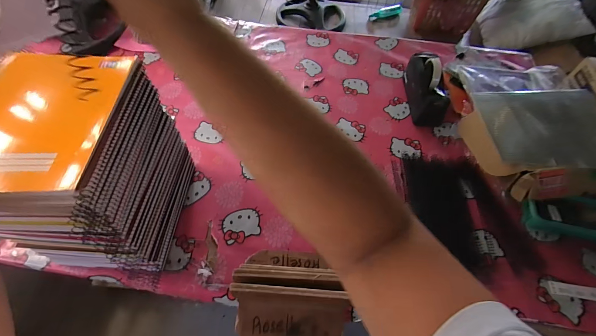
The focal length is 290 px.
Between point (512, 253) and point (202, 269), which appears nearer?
point (202, 269)

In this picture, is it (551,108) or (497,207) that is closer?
(497,207)

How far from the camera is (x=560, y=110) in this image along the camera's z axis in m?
0.732

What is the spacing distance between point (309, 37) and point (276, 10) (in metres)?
0.828

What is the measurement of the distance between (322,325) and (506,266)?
38.6cm

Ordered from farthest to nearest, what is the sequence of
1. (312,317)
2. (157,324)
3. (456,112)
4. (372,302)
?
(157,324)
(456,112)
(312,317)
(372,302)

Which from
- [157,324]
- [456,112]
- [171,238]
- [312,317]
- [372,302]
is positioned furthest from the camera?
[157,324]

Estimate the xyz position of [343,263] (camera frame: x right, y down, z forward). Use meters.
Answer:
(0.038, 0.079, 0.236)

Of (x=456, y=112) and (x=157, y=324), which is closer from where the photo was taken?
(x=456, y=112)

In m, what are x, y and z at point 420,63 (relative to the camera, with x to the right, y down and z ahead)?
(0.338, -0.287, 0.791)

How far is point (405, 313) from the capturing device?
0.186 metres

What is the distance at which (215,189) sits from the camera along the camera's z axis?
0.659 meters

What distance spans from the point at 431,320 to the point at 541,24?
1761 millimetres

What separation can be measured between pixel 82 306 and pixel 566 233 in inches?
61.14

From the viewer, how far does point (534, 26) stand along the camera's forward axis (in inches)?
53.63

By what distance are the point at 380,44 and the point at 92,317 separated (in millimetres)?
1490

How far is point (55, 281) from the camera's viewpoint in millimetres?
1077

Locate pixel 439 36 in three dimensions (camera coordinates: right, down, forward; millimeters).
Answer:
(776, -719, 1567)

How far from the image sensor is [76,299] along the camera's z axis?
1.112 metres

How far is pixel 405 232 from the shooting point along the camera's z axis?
0.716 ft

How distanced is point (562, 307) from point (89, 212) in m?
0.811

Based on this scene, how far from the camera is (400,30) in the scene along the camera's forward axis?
165.7 cm

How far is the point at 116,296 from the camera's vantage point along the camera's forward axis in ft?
3.684
